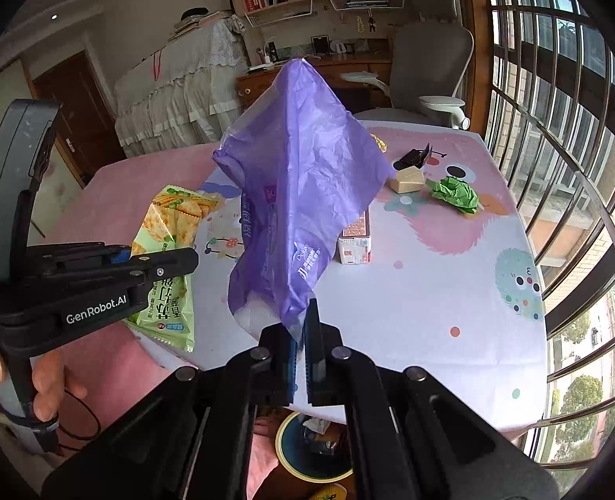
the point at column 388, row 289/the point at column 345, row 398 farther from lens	point at column 388, row 289
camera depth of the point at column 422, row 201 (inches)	15.1
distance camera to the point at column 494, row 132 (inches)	34.0
